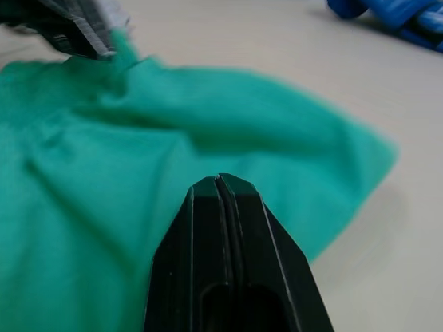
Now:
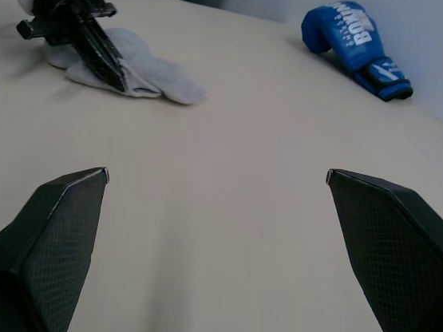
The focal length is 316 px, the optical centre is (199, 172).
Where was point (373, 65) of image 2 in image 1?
[424, 14]
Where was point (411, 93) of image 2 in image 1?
out of view
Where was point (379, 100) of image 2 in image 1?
[441, 55]
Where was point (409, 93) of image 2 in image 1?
out of view
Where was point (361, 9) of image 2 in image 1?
out of view
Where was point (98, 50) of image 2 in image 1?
moved
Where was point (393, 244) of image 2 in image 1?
on the gripper
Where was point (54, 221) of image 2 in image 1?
on the gripper
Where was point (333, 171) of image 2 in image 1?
on the gripper
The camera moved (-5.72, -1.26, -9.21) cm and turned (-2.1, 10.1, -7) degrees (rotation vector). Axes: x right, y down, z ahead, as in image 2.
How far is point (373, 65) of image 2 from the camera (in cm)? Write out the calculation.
Match in image 1: (424, 14)
Lens distortion: small
Corrected for the turn = (424, 14) rotated by (2.1, -10.1, 7) degrees = (368, 40)
Parallax in y = 40 - 65 = -25 px
Pixels from centre = 40 - 172 = -132 px
Depth = (focal length × move down - pixels from centre × move ahead) / parallax = (316 × (-1.26) - (-132) × (-9.21)) / (-25) = (-398.16 - 1215.72) / (-25) = -1613.88 / (-25) = 64.6 cm
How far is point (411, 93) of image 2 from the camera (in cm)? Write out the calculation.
Match in image 1: out of view, so can't triangulate
Depth by eye ≈ 65.3 cm
